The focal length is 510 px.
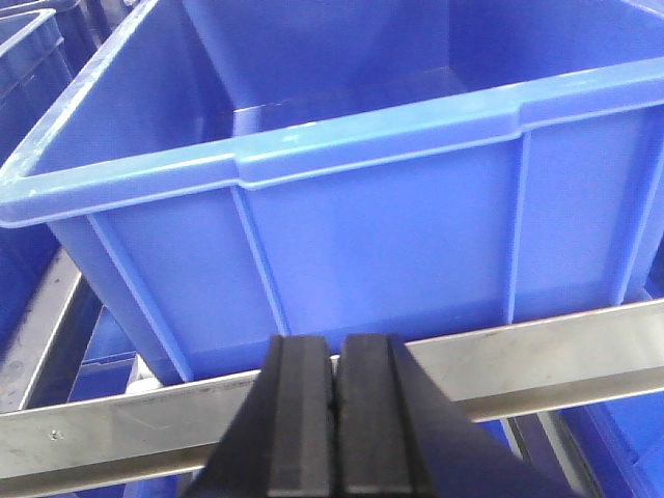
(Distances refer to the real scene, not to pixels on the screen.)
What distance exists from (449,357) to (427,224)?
10.5 cm

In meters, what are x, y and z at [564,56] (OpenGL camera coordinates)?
(0.167, 0.126, -0.369)

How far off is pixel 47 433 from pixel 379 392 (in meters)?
0.323

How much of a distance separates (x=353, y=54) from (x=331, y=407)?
0.621 m

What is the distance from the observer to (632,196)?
269mm

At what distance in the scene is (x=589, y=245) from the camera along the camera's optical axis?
289 millimetres

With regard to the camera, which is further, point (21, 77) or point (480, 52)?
point (480, 52)

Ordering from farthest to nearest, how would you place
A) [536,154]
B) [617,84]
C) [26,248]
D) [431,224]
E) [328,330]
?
[26,248] > [328,330] > [431,224] > [536,154] > [617,84]

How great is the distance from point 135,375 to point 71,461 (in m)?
0.083

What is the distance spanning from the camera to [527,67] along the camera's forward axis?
0.432 meters

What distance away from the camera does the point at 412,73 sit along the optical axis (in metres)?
0.670

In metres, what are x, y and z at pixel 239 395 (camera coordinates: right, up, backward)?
(-0.059, -0.105, -0.328)

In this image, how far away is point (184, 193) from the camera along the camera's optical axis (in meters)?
0.230

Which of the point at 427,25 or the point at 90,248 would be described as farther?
the point at 427,25

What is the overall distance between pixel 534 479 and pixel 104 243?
231 mm

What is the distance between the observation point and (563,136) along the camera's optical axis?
9.40 inches

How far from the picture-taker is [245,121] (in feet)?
2.163

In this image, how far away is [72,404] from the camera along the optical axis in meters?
0.320

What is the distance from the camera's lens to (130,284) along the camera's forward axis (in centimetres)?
26.9

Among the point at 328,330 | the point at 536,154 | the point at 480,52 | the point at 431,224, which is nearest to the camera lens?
the point at 536,154

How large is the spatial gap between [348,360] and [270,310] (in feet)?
0.650

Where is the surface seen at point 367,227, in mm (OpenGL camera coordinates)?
(19, 2, -263)

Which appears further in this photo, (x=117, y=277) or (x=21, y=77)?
(x=21, y=77)
